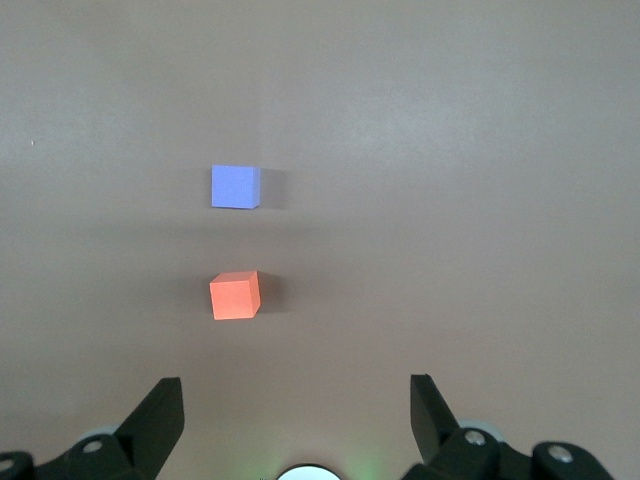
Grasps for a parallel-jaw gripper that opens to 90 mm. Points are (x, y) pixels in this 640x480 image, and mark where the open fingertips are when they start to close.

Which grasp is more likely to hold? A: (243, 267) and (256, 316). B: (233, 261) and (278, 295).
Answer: A

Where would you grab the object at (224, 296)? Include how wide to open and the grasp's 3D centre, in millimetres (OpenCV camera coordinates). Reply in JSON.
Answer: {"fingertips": [[235, 266], [239, 319]], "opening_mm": 90, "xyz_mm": [-136, 84, 623]}

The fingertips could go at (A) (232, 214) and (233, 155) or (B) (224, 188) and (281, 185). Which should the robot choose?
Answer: A

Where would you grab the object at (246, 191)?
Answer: [[235, 160], [238, 211]]

